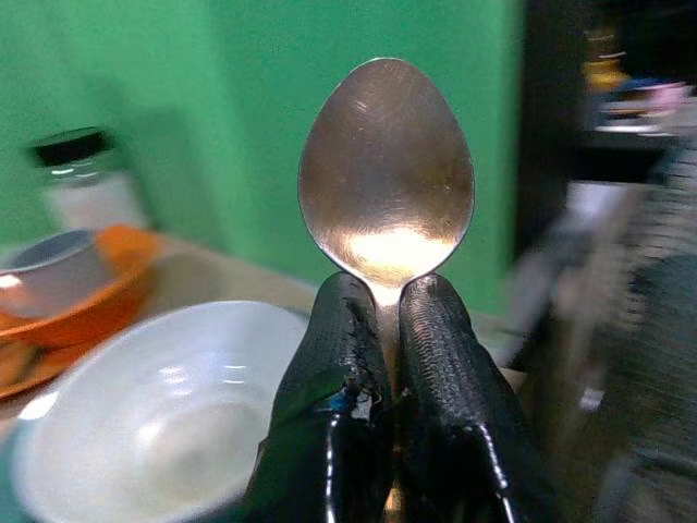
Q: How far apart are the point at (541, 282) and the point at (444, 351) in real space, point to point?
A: 363 mm
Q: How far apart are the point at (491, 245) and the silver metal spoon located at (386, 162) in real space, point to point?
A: 177 mm
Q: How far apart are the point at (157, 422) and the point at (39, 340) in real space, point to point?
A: 154 mm
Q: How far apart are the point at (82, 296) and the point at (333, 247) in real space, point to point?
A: 353 mm
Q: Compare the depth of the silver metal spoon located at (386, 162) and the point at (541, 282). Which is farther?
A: the point at (541, 282)
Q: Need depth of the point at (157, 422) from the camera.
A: 269 mm
